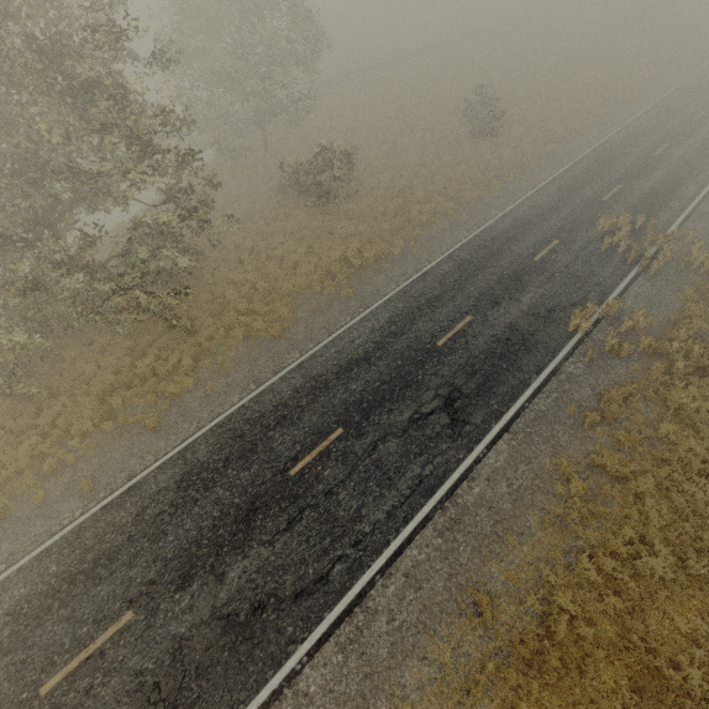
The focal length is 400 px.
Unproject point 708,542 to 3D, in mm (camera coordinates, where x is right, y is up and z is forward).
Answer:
(8910, -4735, 10286)

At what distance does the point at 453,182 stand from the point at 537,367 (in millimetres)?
15369

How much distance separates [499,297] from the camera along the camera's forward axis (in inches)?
677

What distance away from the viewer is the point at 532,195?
23266 millimetres

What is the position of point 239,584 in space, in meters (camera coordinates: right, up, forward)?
(-3.02, -5.99, 10.32)

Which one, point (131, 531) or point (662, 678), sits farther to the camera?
point (131, 531)

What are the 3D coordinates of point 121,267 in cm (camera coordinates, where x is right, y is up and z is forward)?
(-903, 339, 1503)

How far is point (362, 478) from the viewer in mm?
12075

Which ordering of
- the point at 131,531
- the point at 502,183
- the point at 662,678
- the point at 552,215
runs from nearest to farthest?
the point at 662,678 → the point at 131,531 → the point at 552,215 → the point at 502,183

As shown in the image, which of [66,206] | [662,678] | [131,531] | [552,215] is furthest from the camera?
[552,215]

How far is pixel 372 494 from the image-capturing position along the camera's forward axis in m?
11.7

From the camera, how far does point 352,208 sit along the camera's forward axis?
2409 centimetres

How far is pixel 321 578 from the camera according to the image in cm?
1035

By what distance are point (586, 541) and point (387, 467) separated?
5568mm

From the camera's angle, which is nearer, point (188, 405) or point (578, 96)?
point (188, 405)

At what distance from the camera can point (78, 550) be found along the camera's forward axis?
11260 mm

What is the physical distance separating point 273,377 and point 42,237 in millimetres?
9116

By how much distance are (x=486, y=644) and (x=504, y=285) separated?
525 inches

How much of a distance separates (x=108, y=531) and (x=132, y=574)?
1.72 metres

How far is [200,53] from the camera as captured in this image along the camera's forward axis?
80.7 ft

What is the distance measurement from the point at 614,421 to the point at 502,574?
640cm

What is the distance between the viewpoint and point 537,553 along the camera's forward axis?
1059 centimetres

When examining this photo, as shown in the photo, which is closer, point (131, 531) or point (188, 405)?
point (131, 531)
